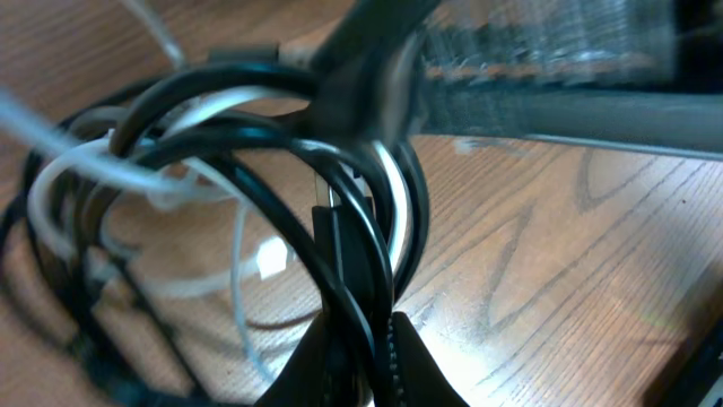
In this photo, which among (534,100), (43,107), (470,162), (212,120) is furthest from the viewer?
(470,162)

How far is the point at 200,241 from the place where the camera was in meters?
0.234

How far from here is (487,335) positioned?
10.99 inches

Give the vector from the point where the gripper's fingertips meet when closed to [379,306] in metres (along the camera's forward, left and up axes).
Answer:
(-0.006, -0.005, 0.009)

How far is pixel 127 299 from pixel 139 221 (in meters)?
0.048

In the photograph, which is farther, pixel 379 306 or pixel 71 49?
pixel 71 49

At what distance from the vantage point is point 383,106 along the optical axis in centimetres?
6.4

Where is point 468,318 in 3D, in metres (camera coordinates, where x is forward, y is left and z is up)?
(0.276, -0.078, -0.086)

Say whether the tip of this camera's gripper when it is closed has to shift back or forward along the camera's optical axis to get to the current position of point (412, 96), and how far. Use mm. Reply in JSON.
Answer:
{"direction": "back", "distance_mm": 30}

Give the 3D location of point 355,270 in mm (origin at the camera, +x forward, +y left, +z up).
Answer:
(90, 2, -16)

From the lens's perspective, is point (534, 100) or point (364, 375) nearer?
point (534, 100)

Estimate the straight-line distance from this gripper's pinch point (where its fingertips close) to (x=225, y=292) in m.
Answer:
0.168

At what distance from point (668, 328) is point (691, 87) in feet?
1.241

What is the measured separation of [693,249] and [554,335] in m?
0.170

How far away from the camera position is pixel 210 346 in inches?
9.11

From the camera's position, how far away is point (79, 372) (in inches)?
8.39

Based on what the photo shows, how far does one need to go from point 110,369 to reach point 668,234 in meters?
0.449

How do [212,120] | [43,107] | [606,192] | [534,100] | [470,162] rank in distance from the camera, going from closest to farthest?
1. [534,100]
2. [212,120]
3. [43,107]
4. [470,162]
5. [606,192]

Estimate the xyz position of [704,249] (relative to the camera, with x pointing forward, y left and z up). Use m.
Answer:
(0.340, -0.318, -0.042)

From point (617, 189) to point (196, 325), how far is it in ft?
1.156

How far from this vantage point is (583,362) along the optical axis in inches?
11.76

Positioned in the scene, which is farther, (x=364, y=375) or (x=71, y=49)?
(x=71, y=49)

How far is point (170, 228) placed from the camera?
0.231m

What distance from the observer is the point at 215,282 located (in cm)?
23.5

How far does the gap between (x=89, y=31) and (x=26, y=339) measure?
18.8 cm

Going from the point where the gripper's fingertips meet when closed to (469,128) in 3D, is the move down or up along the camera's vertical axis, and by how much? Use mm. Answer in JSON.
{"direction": "up", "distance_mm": 47}

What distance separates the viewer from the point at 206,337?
0.231 metres
